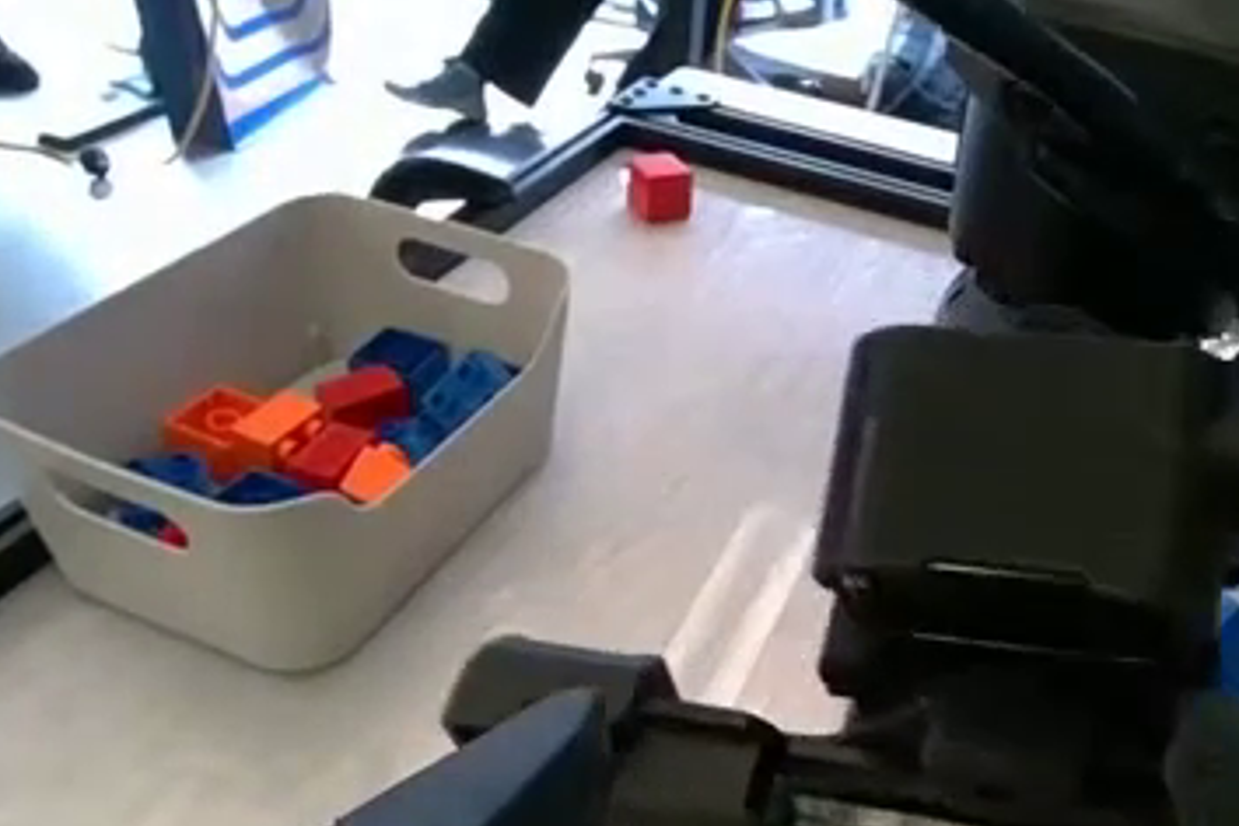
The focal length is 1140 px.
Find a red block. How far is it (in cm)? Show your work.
Pixel: (369, 397)
Endpoints: (325, 412), (405, 386)
Span in pixels = sqrt((405 - 325)^2 + (412 - 386)^2) = 84 px
Physical span: about 3.4 cm
Distance = focal length * physical span / span in pixels = 1140 * 3.4 / 84 = 46.1 cm
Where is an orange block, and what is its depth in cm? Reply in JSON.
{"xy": [376, 474], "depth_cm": 41.8}
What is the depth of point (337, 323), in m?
0.520
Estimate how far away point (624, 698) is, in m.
0.179
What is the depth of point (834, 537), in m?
0.138
